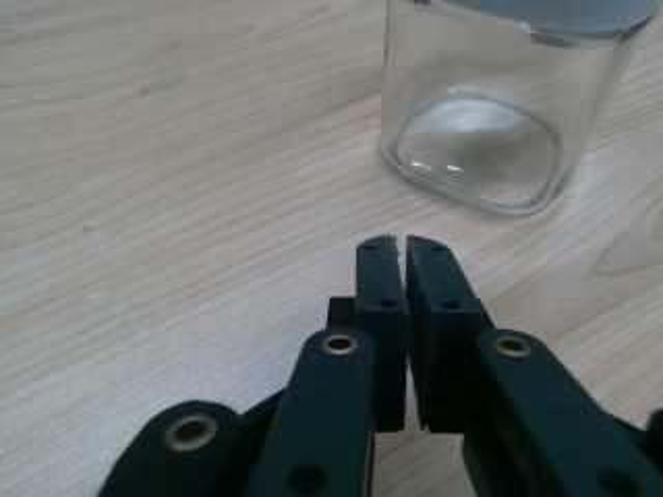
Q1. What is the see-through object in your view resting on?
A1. It is resting on a light wood-grain surface.

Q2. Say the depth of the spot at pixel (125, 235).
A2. 6.4in.

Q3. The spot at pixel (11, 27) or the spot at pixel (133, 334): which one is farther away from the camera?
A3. The spot at pixel (11, 27).

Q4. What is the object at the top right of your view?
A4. It is a clear, empty jar with a pale lid.

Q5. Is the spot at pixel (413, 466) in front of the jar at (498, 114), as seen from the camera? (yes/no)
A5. Yes.

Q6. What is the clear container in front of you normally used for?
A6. Storing food or small items

